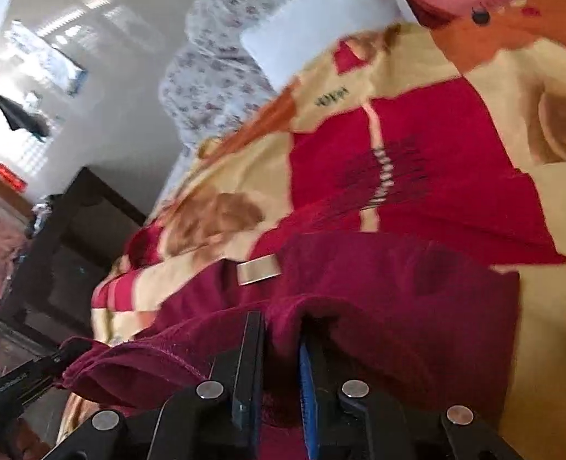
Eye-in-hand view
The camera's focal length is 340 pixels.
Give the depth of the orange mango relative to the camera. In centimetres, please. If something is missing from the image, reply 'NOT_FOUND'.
NOT_FOUND

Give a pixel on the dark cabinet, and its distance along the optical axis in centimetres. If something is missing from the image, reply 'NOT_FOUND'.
[72, 243], 217.4 cm

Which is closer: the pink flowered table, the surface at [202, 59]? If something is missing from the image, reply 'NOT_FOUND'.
NOT_FOUND

